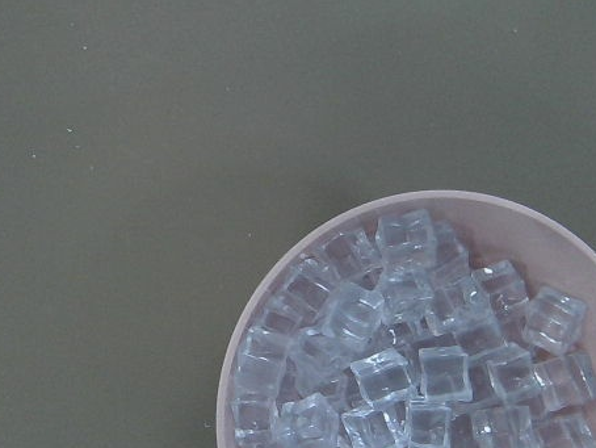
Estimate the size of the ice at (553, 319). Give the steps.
Real size ≈ 2.9 cm
Endpoints: (541, 347), (565, 294)
Size in the image = √((565 − 541)² + (347 − 294)²) = 58 px
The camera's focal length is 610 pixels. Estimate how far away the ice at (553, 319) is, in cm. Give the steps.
Distance = focal length × real size / size in the image = 610 × 2.9 / 58 = 30.5 cm
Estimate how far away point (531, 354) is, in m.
0.306
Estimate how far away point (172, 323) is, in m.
0.353
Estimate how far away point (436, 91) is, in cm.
36.7
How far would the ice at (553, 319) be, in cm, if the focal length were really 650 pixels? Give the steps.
Distance = focal length × real size / size in the image = 650 × 2.9 / 58 = 32.5 cm
